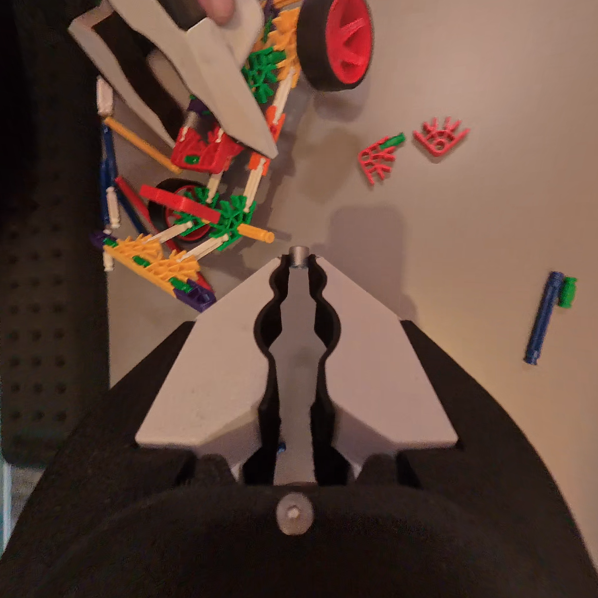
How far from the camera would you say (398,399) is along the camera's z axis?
73 mm

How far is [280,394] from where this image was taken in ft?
0.76

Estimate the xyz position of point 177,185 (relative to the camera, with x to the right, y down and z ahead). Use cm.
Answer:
(-8.2, -7.7, 21.6)

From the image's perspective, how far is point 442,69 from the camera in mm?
207

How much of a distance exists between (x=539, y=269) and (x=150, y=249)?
22.7 cm

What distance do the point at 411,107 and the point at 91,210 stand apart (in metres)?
0.26

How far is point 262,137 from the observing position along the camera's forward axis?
6.41 inches

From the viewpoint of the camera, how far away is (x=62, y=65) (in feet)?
0.86

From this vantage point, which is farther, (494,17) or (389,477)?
(494,17)

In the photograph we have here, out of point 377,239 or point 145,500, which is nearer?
point 145,500

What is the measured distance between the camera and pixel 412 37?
0.21 metres

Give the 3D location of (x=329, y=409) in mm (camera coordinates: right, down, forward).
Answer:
(7, 24, 72)

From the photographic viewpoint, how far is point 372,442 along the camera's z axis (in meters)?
0.07

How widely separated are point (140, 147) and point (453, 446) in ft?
0.97

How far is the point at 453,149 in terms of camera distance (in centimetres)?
20.5

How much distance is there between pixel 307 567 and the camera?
0.148 ft

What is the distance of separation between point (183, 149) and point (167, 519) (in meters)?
0.19

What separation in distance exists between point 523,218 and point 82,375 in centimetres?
32.8

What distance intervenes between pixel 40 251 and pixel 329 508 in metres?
0.31

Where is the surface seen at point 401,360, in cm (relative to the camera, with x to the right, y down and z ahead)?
(2.6, 1.5, 8.2)
